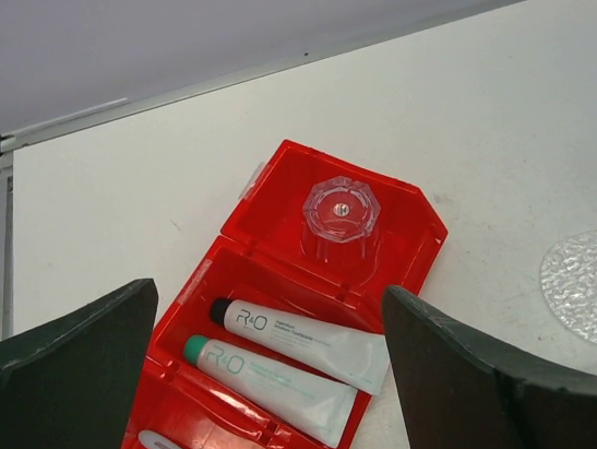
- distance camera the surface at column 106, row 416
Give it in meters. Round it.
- 0.11 m.
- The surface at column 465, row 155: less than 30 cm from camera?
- No.
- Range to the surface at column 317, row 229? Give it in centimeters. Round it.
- 36 cm.
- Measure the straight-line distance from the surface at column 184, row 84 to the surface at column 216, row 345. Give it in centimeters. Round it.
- 39 cm.
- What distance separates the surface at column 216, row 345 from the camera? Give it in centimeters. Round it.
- 37 cm.
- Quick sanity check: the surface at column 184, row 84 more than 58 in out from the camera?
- No.
